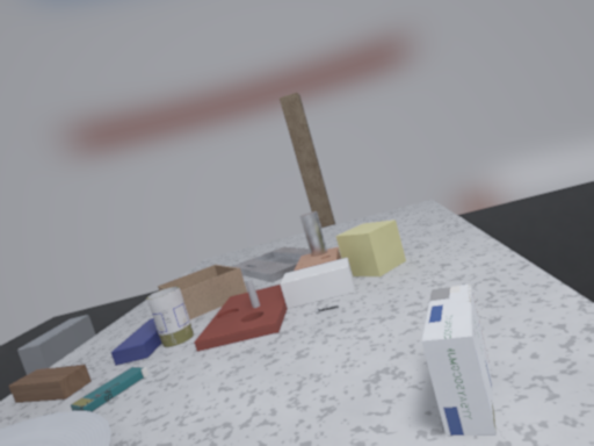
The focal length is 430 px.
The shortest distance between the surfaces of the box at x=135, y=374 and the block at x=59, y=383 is 47 millimeters.
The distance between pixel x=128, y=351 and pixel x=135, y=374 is 77 millimeters.
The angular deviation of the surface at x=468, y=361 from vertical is 0°.
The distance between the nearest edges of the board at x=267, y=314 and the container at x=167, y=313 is 26 millimeters.
